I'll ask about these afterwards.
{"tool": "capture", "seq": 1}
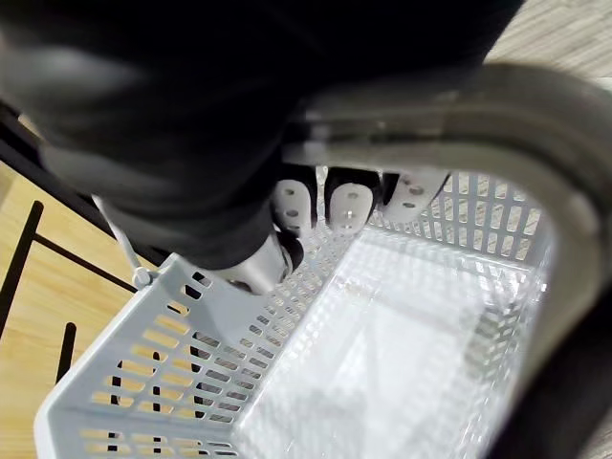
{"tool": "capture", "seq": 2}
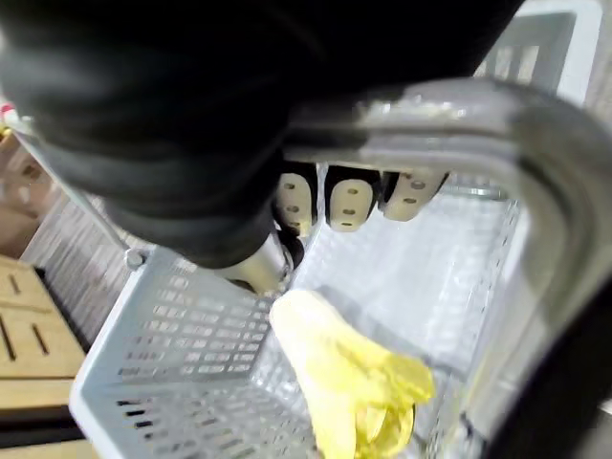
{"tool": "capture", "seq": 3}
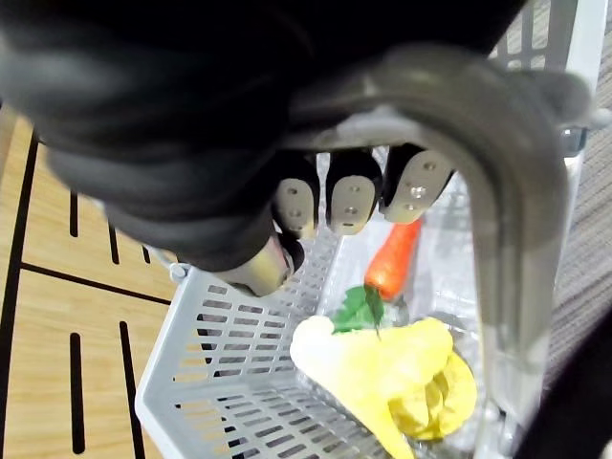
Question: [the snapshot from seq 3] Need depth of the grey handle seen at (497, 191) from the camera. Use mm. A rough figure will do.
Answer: 53 mm

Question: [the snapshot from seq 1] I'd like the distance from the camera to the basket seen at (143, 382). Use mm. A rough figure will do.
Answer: 228 mm

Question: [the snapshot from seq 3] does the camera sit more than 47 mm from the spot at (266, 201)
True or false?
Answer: true

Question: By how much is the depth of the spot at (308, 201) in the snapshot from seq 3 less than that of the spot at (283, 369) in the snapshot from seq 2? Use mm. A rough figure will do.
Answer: 249 mm

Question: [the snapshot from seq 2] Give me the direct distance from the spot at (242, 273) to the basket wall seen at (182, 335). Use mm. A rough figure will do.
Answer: 237 mm

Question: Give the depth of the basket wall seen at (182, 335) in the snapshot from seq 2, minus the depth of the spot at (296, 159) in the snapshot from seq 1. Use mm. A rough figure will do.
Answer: 213 mm

